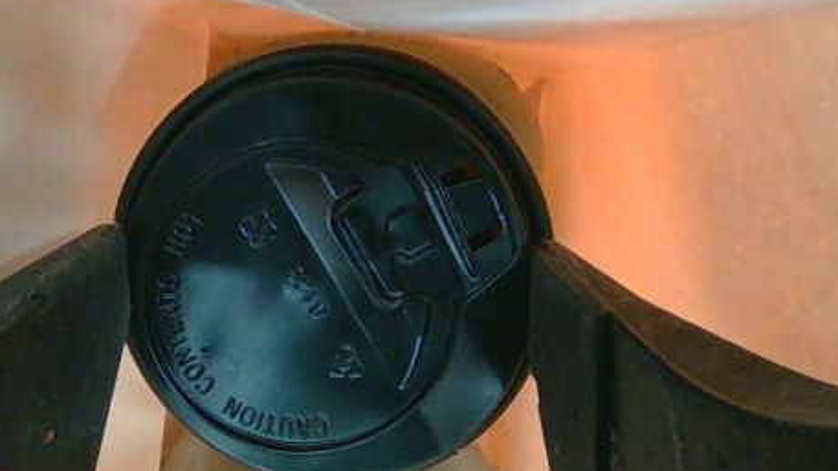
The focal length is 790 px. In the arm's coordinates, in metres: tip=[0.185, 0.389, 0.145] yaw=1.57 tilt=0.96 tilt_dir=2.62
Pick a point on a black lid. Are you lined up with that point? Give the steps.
Black lid: at (329, 211)
Spot straight below the gripper: (325, 248)
Gap right in the image ≈ -0.003 m
Gap up in the image ≈ 0.008 m
Image right, in the arm's axes = (cos(yaw), sin(yaw)) = (cos(1.57), sin(1.57)) = (0.001, 1.000)
Image up, in the arm's axes = (-sin(yaw), cos(yaw)) = (-1.000, 0.001)
Move = gap right × image right + gap up × image up = -0.003 × (0.001, 1.000) + 0.008 × (-1.000, 0.001) = (-0.008, -0.003) m
Target = tip + move = (0.185, 0.389) + (-0.008, -0.003) = (0.177, 0.386) m
Distance to move = √((-0.008)² + (-0.003)²) = 0.009 m
Lined up (within 0.02 m)? 0.009 < 0.02, so yes
